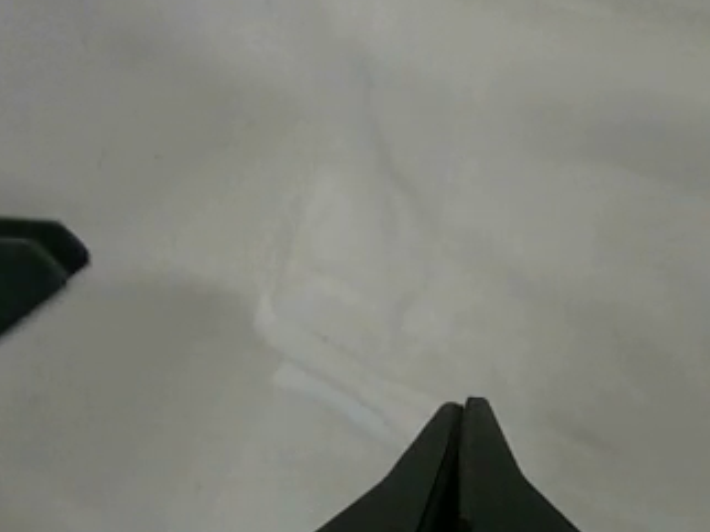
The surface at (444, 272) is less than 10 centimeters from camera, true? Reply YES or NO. NO
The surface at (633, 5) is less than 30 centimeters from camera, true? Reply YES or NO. YES
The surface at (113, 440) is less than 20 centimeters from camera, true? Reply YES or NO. NO
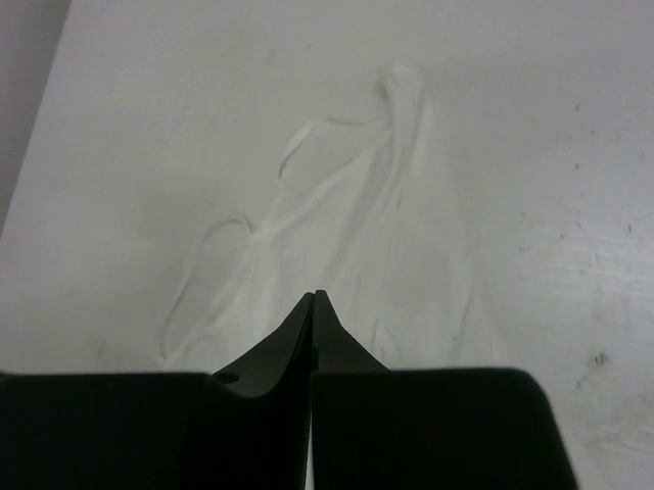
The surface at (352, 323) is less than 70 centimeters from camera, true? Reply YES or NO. YES
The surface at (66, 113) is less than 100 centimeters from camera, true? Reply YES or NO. YES
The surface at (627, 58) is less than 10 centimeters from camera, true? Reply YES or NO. NO
